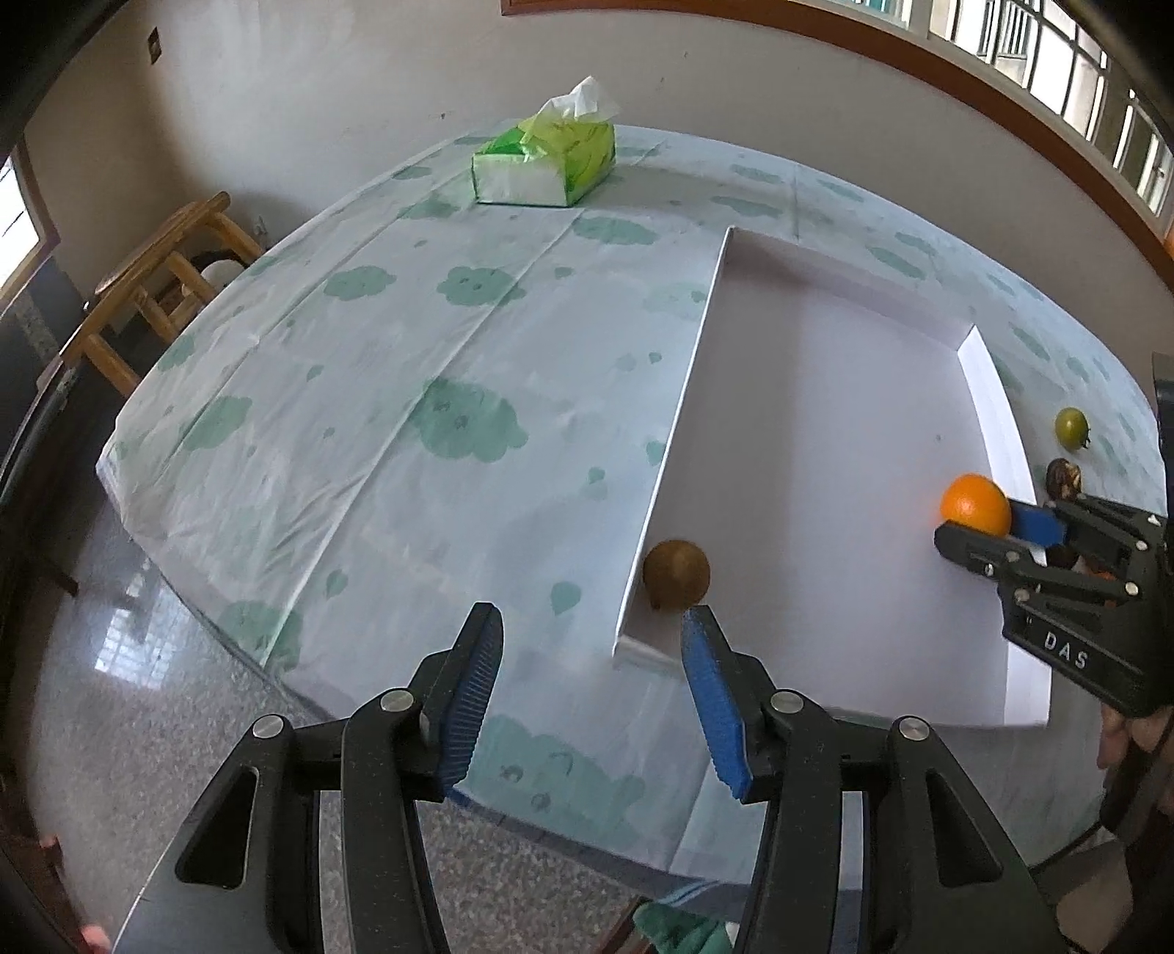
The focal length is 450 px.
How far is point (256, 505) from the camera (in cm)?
19.0
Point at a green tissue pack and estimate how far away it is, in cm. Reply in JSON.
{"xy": [556, 153], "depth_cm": 29.7}
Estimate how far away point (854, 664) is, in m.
0.151
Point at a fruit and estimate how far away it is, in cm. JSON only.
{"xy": [674, 574], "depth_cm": 15.0}
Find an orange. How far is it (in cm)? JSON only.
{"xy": [972, 501], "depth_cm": 15.3}
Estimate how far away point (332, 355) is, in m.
0.244
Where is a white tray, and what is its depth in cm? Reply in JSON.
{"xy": [833, 405], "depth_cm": 21.6}
